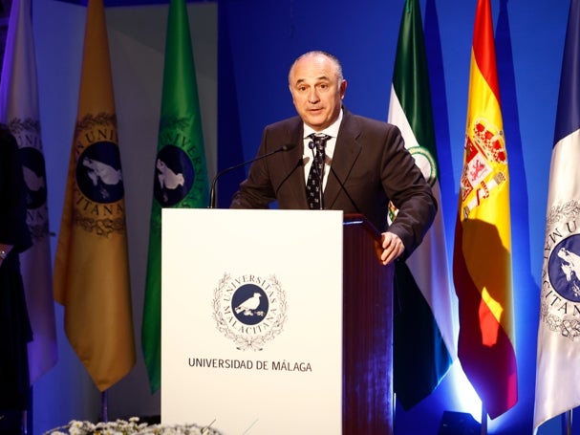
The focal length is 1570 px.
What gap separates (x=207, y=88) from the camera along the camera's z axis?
29.4 feet

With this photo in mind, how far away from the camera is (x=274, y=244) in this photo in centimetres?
401

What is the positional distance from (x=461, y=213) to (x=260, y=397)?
3.54 meters

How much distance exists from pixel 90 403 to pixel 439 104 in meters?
2.89

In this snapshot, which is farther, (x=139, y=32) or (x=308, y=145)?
(x=139, y=32)

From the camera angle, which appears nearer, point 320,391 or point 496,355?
point 320,391

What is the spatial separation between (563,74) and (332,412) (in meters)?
3.59

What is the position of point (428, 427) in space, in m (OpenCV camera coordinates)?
(0.74, 1.12, 8.33)

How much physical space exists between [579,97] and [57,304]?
3478 millimetres

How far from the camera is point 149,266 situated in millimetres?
8418

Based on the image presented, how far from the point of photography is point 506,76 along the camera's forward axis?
26.0ft

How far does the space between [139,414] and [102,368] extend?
4.36 feet

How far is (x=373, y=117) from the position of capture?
841 centimetres

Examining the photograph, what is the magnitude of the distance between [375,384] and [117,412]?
16.6 feet

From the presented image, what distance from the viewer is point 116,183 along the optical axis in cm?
806

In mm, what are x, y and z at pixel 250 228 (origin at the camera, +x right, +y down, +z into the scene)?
(-101, 27, 4052)

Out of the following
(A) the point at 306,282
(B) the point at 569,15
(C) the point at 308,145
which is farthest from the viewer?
(B) the point at 569,15

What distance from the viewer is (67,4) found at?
886cm

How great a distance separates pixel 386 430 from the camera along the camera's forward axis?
15.8ft

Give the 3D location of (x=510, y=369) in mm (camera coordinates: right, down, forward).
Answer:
(1046, 720, 7426)

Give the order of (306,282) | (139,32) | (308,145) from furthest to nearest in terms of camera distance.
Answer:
(139,32)
(308,145)
(306,282)

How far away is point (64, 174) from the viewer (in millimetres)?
9001

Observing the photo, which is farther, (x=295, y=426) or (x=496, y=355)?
(x=496, y=355)
